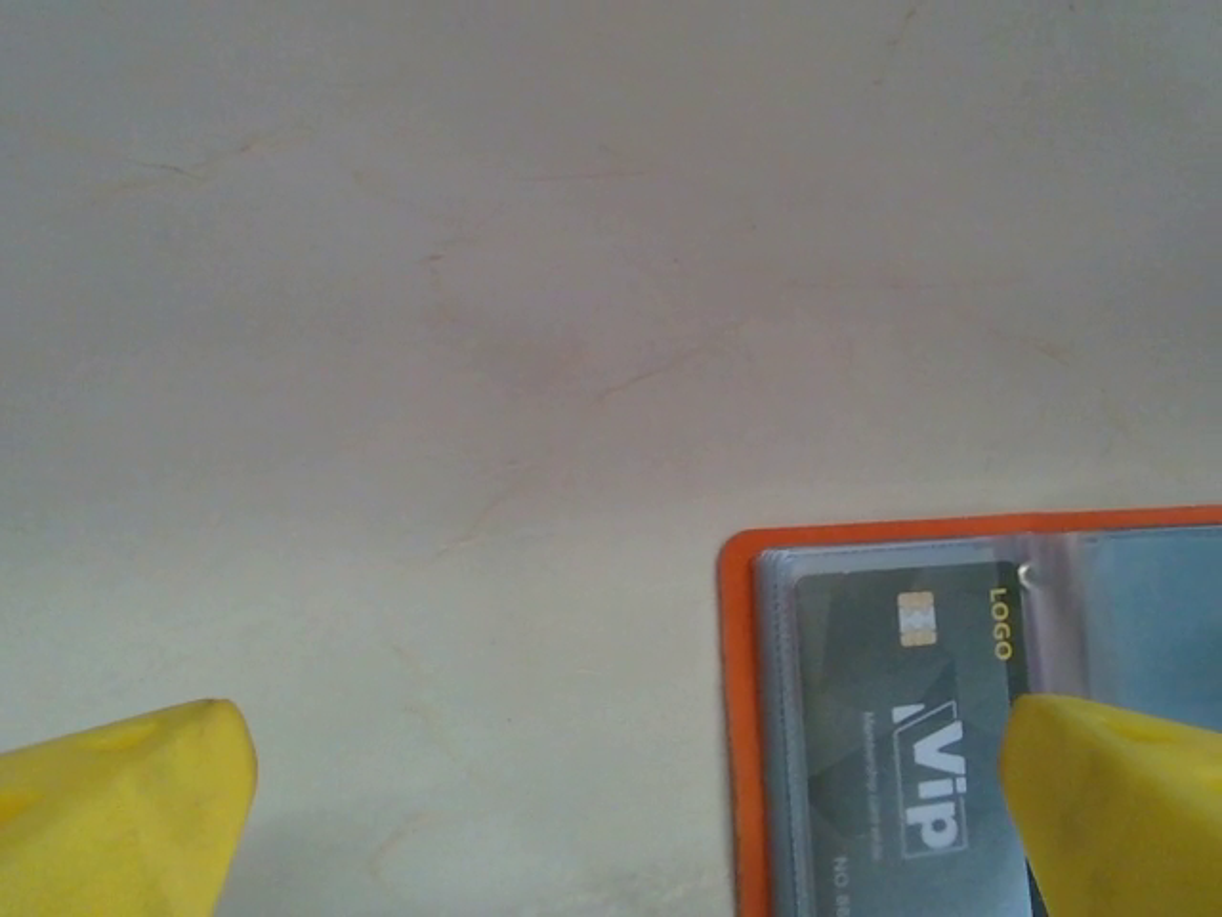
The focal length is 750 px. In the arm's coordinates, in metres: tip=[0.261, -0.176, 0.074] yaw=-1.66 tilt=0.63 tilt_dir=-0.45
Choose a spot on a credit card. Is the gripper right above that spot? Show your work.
Credit card: at (909, 654)
Going straight down, the gripper lands at: (551, 671)
Offset right in the picture ≈ 0.074 m
Offset up in the picture ≈ 0.002 m
Picture right, in the arm's axes = (cos(yaw), sin(yaw)) = (cos(-1.66), sin(-1.66)) = (-0.089, -0.996)
Picture up, in the arm's axes = (-sin(yaw), cos(yaw)) = (0.996, -0.089)
Move = offset right * picture right + offset up * picture up = 0.074 * (-0.089, -0.996) + 0.002 * (0.996, -0.089) = (-0.005, -0.074) m
New position = tip + move = (0.261, -0.176) + (-0.005, -0.074) = (0.256, -0.250) m
Distance to move = sqrt((-0.005)^2 + (-0.074)^2) = 0.074 m
Lined up (within 0.02 m)? 0.074 >= 0.02, so no
